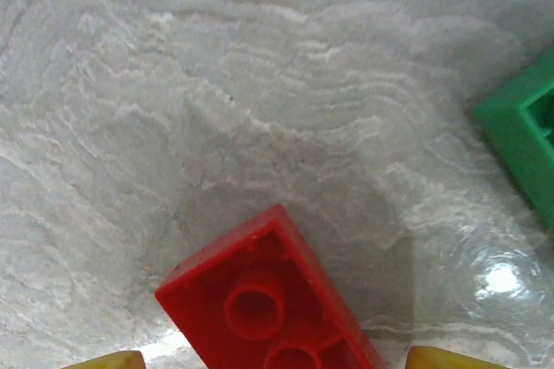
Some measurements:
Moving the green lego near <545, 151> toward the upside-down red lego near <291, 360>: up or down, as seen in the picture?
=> down
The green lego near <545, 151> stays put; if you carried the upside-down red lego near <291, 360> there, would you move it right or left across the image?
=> right
